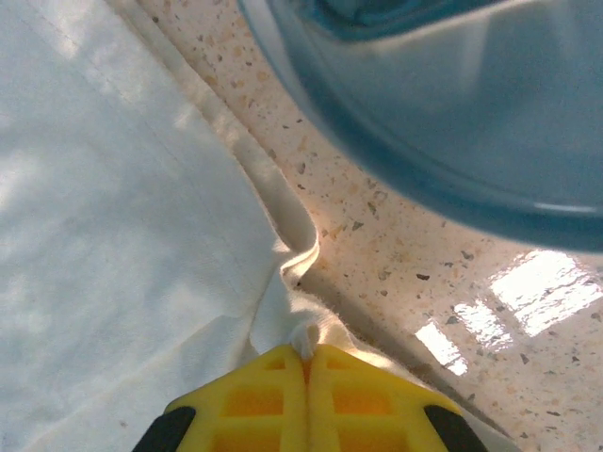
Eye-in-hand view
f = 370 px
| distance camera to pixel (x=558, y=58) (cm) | 7.8 |
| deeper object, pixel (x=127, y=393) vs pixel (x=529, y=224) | pixel (x=127, y=393) |
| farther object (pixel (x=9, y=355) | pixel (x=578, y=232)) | pixel (x=9, y=355) |
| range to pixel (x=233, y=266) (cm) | 11.2 |
